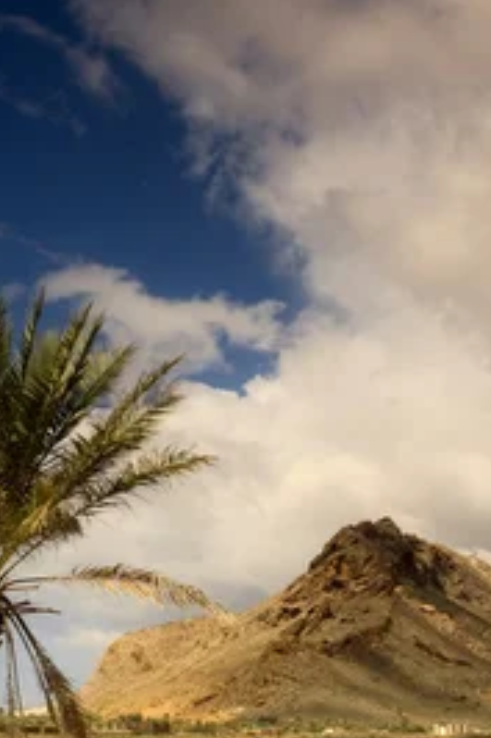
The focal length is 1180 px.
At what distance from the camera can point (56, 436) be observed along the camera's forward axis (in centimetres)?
1317

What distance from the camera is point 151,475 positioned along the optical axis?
13214 millimetres

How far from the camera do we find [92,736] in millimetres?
13506

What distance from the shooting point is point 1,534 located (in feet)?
40.5

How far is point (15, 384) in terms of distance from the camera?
13.1 meters

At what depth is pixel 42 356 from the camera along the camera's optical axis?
42.7ft

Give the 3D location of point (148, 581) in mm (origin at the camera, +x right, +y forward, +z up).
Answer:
(-1078, 13048, -2337)

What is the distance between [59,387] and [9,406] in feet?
1.99

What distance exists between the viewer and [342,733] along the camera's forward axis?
239 feet

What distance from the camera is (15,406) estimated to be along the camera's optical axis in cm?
1296

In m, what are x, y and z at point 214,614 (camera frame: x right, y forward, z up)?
(-0.33, 12.47, -2.57)

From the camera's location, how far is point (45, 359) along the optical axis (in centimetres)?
1297

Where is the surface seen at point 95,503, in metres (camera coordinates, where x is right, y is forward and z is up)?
(-1.69, 13.22, -1.52)
